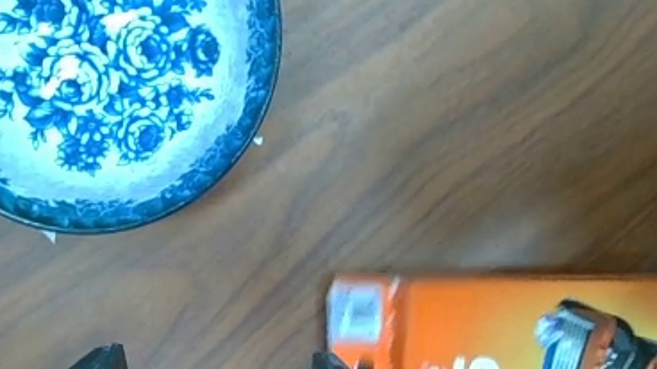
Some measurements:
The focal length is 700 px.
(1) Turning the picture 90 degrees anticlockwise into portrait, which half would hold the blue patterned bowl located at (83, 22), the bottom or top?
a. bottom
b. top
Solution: a
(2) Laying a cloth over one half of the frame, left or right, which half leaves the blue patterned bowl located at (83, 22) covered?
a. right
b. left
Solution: b
